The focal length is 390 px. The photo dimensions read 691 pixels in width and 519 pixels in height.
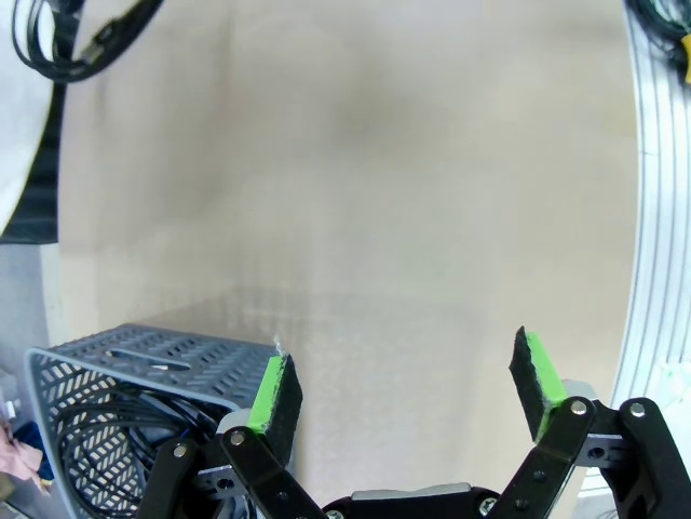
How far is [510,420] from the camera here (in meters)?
0.32

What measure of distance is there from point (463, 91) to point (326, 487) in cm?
39.3

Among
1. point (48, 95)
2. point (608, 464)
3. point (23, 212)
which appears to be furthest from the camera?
point (23, 212)

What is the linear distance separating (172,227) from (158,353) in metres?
0.12

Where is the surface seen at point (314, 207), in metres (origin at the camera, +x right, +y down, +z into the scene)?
(-0.026, -0.048, 0.322)

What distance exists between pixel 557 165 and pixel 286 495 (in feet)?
1.04

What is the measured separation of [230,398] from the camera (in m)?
0.22

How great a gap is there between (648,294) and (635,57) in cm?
25.2

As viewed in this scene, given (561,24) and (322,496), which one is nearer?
(561,24)

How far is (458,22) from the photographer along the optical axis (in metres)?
0.28

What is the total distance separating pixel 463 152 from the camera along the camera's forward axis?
0.984 feet

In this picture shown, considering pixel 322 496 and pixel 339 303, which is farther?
pixel 322 496

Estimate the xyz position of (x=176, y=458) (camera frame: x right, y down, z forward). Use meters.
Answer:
(-0.043, 0.049, 0.084)

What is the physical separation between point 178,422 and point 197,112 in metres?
0.28

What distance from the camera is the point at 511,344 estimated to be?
31.4 cm

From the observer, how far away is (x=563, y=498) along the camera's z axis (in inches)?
12.84

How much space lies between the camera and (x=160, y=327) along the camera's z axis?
1.176ft

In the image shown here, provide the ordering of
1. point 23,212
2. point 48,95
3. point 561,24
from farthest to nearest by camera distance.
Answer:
point 23,212
point 48,95
point 561,24

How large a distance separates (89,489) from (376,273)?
0.37m

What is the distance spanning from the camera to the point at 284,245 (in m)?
0.33

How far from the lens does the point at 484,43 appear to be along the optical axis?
0.932ft

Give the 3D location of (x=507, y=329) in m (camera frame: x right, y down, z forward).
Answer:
(0.138, 0.054, 0.313)
